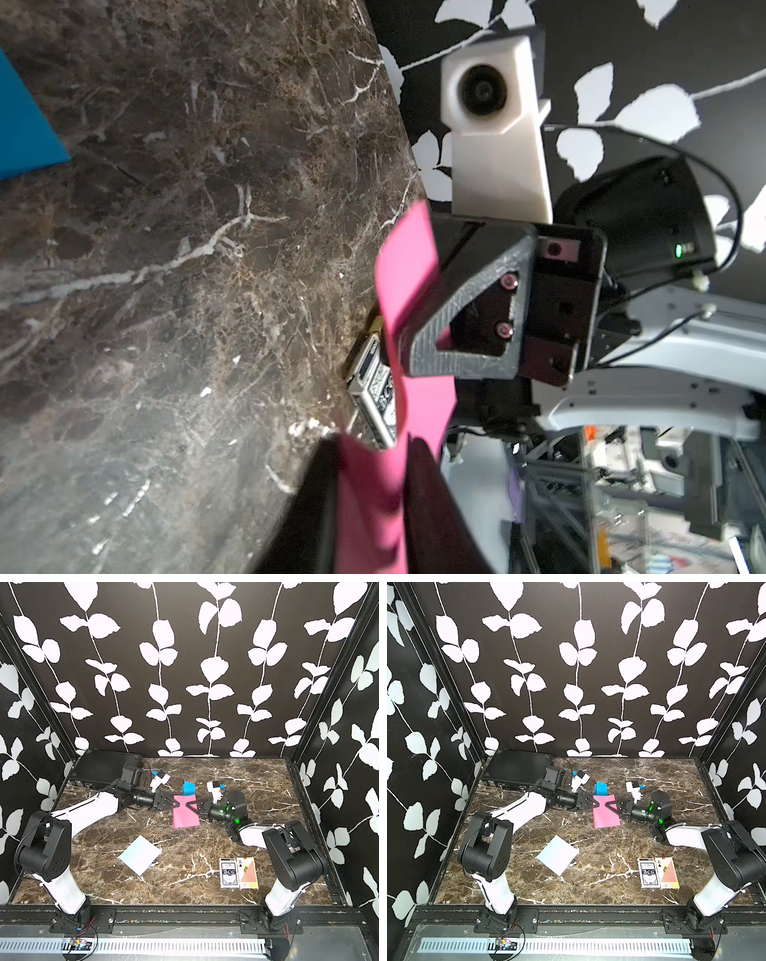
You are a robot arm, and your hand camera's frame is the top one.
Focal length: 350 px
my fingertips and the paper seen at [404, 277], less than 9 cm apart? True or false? true
